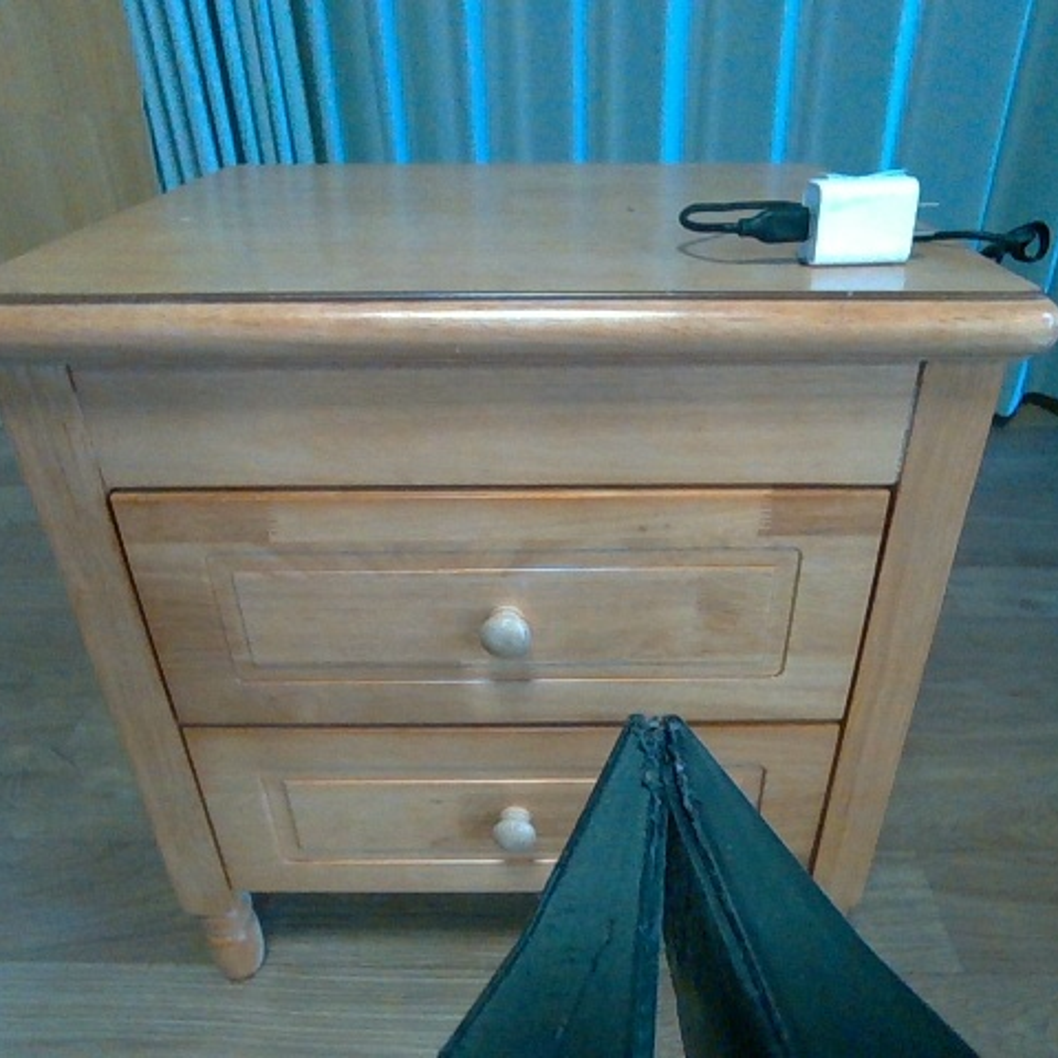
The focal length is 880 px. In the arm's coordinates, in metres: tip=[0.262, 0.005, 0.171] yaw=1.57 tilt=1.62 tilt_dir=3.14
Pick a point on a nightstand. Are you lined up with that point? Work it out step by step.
Nightstand: pixel (492, 331)
Spot straight below the gripper: below the image
Gap right in the image ~ -0.036 m
Gap up in the image ~ 0.282 m
Image right, in the arm's axes = (cos(yaw), sin(yaw)) = (cos(1.57), sin(1.57)) = (0.001, 1.000)
Image up, in the arm's axes = (-sin(yaw), cos(yaw)) = (-1.000, 0.001)
Move = gap right * image right + gap up * image up = -0.036 * (0.001, 1.000) + 0.282 * (-1.000, 0.001) = (-0.282, -0.036) m
Target = tip + move = (0.262, 0.005) + (-0.282, -0.036) = (-0.020, -0.031) m
Length of the move = sqrt((-0.282)**2 + (-0.036)**2) = 0.284 m
Lined up (within 0.02 m)? 0.284 >= 0.02, so no
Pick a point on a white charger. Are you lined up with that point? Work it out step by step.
White charger: pixel (860, 221)
Spot straight below the gripper: below the image
Gap right in the image ~ 0.130 m
Gap up in the image ~ 0.344 m
Image right, in the arm's axes = (cos(yaw), sin(yaw)) = (cos(1.57), sin(1.57)) = (0.001, 1.000)
Image up, in the arm's axes = (-sin(yaw), cos(yaw)) = (-1.000, 0.001)
Move = gap right * image right + gap up * image up = 0.130 * (0.001, 1.000) + 0.344 * (-1.000, 0.001) = (-0.344, 0.130) m
Target = tip + move = (0.262, 0.005) + (-0.344, 0.130) = (-0.082, 0.135) m
Length of the move = sqrt((-0.344)**2 + 0.130**2) = 0.368 m
Lined up (within 0.02 m)? 0.368 >= 0.02, so no
